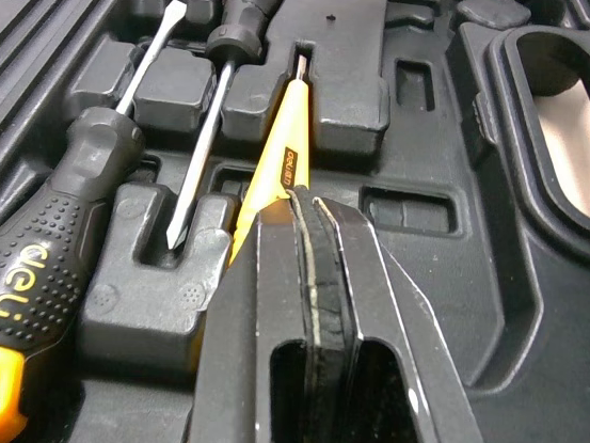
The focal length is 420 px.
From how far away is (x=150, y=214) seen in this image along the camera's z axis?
10.5cm

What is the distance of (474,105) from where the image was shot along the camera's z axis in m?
0.137

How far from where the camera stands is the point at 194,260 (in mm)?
98

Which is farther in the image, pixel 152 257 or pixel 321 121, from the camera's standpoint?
pixel 321 121

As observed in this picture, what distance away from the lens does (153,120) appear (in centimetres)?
13.0

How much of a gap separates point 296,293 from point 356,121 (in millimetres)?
77

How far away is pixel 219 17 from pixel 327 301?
5.62 inches

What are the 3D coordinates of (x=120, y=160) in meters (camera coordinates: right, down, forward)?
(-0.048, -0.016, 0.114)

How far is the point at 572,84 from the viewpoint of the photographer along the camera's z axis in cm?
15.9

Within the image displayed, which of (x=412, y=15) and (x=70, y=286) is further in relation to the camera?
(x=412, y=15)

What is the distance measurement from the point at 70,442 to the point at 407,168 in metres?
0.115

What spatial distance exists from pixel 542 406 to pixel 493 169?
66 mm

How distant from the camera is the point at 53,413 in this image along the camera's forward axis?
0.292 ft

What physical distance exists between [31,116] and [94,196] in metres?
0.033

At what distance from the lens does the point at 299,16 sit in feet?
0.519

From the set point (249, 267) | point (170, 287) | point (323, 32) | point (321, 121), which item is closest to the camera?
point (249, 267)

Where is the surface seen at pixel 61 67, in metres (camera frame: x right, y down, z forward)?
(-0.071, -0.046, 0.127)

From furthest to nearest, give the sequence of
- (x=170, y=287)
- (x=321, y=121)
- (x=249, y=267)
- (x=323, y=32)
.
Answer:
1. (x=323, y=32)
2. (x=321, y=121)
3. (x=170, y=287)
4. (x=249, y=267)

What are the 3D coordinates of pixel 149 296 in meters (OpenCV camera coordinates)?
(-0.032, 0.016, 0.092)

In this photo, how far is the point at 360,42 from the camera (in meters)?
0.151

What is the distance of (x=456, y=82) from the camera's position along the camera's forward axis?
0.158m

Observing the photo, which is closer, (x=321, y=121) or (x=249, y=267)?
(x=249, y=267)
